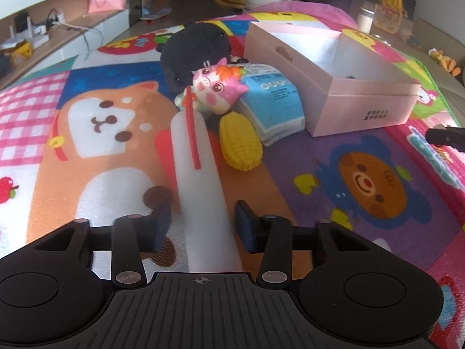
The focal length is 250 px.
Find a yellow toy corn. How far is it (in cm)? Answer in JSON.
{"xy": [240, 142], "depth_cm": 18.6}
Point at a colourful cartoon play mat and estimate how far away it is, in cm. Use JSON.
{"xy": [101, 126], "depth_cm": 23.7}
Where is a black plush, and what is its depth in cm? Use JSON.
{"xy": [197, 50], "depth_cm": 26.4}
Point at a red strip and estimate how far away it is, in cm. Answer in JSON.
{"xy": [193, 143], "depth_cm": 16.8}
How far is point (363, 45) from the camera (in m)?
0.327
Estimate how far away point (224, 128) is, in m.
0.194
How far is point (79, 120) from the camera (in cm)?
24.1
